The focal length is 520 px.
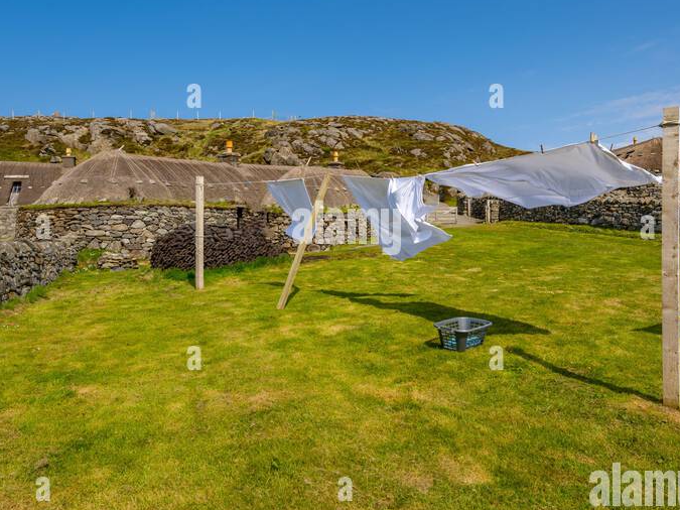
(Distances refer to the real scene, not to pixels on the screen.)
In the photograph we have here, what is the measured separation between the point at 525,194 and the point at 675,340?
3929mm

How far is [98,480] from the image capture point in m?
4.96

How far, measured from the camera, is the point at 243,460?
5.28 meters

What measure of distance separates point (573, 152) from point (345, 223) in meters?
19.2

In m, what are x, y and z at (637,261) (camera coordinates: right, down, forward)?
(10.66, 0.28, 18.54)

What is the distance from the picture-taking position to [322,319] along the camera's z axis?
1136cm

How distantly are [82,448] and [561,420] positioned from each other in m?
5.41

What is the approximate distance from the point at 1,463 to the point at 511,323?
28.5 ft

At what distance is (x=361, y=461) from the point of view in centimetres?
521

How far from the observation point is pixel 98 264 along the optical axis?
1968 centimetres

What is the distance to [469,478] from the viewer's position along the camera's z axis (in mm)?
4835

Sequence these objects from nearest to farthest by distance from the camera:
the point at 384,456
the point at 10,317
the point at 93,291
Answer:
the point at 384,456 → the point at 10,317 → the point at 93,291

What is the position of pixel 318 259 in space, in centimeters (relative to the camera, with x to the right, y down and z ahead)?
(-87, 24, 2149)

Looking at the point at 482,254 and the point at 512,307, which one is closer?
the point at 512,307

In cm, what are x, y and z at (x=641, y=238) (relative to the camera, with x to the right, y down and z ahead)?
(1517, -78, 2607)

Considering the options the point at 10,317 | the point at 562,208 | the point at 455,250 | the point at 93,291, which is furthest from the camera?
the point at 562,208

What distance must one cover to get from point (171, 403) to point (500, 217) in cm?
3456

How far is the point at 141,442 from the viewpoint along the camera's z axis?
5.73 metres

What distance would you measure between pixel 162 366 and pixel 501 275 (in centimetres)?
1139

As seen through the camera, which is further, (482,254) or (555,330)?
(482,254)

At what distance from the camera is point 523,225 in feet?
108

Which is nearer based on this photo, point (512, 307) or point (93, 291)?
point (512, 307)

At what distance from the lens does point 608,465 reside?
4957 millimetres
